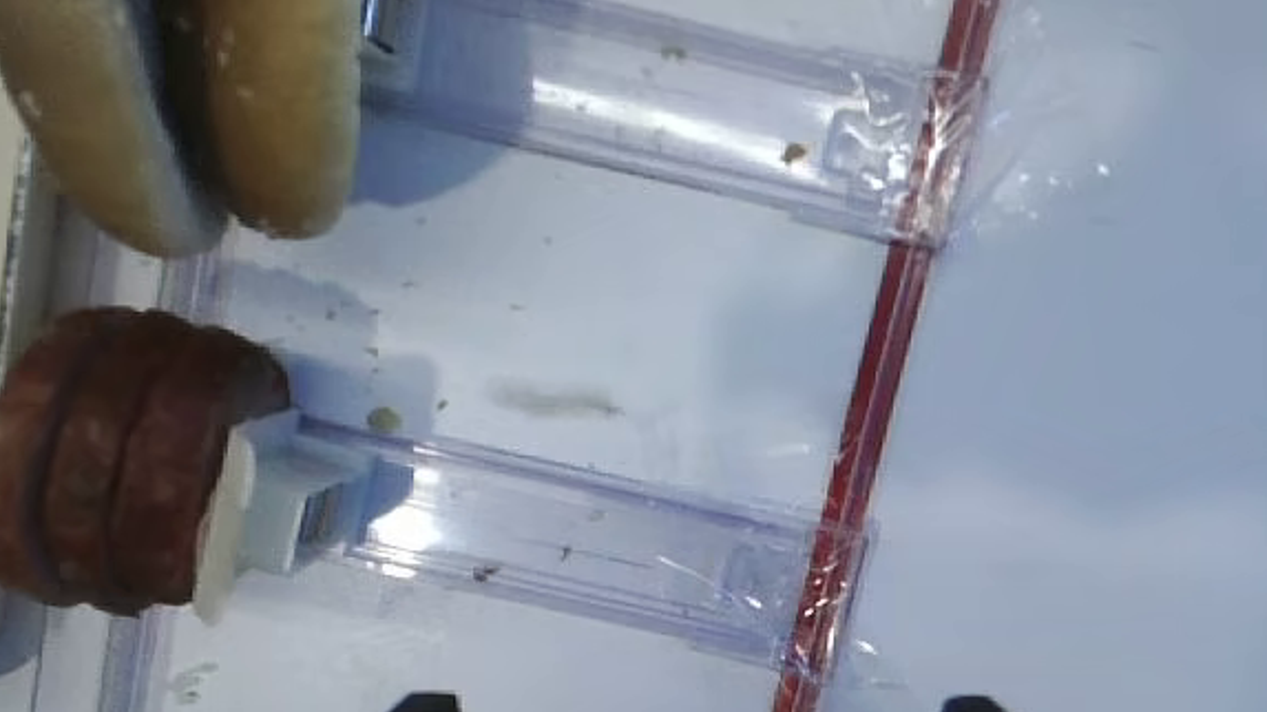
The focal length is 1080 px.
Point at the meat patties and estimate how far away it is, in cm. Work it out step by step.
Pixel: (111, 456)
Edges: (44, 602), (181, 319)
Size in pixels = sqrt((181 - 44)^2 + (602 - 319)^2) = 314 px
Real size ≈ 6.4 cm
Distance = focal length * real size / size in pixels = 1080 * 6.4 / 314 = 22.0 cm
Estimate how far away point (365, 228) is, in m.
0.26
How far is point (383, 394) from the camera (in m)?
0.26
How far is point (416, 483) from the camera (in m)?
0.27
